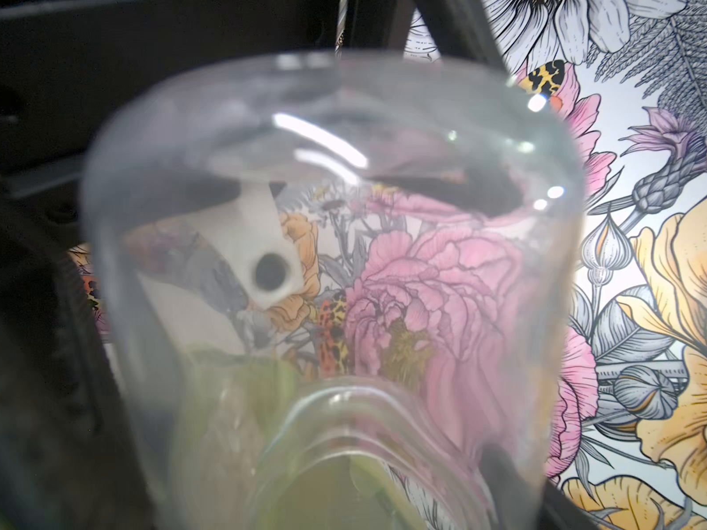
the spot at pixel <689, 483> depth (from camera) - 12 inches
camera range to the spot at pixel <579, 124> - 16 inches
the spot at pixel <693, 106> depth value - 14 inches
